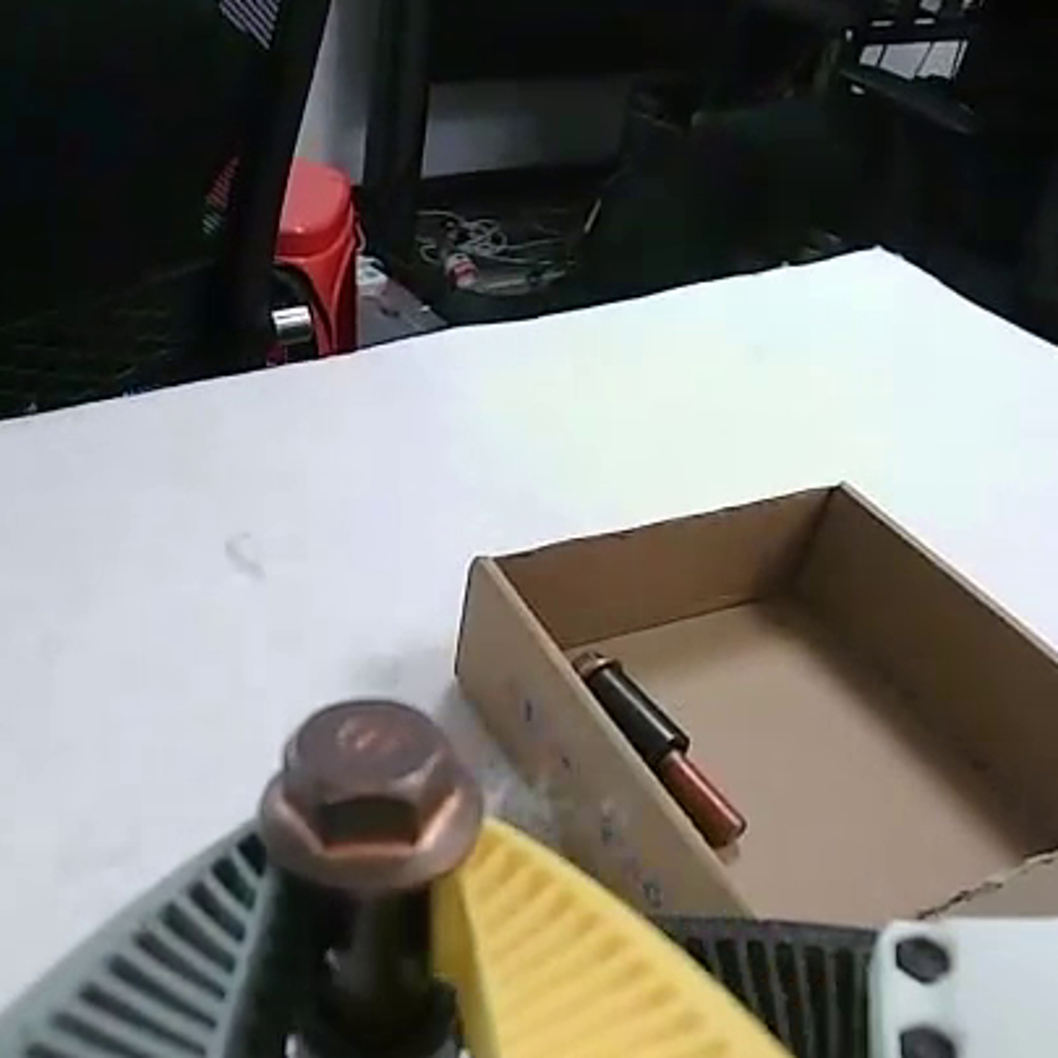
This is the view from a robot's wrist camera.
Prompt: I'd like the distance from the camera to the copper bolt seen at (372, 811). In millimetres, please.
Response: 105 mm

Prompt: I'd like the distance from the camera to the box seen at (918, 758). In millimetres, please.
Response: 415 mm

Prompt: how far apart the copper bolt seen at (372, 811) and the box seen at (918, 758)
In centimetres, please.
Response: 35.9 cm

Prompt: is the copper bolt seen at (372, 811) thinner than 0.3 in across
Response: no

